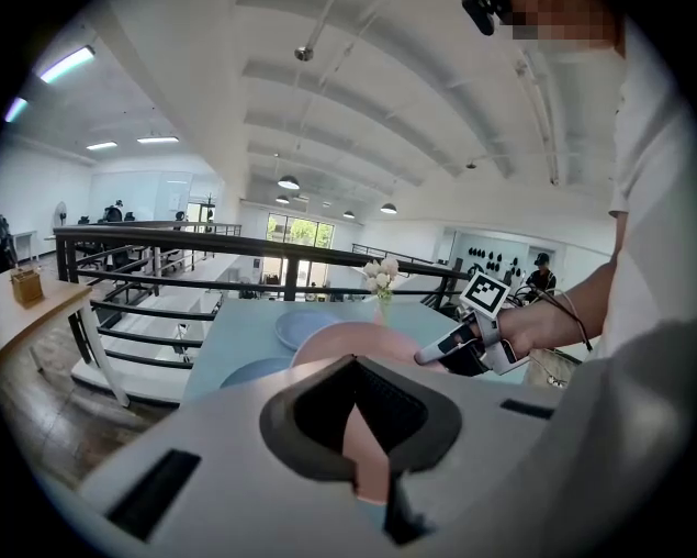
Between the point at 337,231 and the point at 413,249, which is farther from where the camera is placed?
the point at 337,231

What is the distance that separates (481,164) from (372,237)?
4.67 meters

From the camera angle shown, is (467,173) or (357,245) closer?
(467,173)

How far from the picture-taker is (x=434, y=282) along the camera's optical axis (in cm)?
343.0

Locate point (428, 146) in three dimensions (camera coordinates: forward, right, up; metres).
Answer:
(3.127, 1.936, 3.208)

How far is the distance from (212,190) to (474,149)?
668.6cm

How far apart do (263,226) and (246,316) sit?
6.96 m

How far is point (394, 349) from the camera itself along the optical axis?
11.27 inches

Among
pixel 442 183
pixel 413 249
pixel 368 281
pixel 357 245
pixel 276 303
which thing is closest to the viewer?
pixel 368 281

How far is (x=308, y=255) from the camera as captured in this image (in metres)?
0.82

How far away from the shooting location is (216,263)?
3.44 metres

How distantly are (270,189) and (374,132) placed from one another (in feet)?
15.32

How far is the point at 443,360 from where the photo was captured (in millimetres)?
250

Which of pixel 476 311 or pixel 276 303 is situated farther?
pixel 276 303

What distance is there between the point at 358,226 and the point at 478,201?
15.280ft

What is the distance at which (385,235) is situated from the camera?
6.34 metres

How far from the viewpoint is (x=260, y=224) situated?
20.490 feet

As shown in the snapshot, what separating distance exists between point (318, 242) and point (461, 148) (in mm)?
5858

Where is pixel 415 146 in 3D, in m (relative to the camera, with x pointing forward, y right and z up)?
(3.071, 1.551, 3.078)

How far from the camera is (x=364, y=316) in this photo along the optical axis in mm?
774

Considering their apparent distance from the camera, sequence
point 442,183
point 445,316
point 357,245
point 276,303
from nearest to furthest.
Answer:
point 276,303, point 445,316, point 442,183, point 357,245

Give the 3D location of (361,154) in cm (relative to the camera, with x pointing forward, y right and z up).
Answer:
(398.2, 36.2, 349.9)

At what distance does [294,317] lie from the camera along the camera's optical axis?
1.942 feet
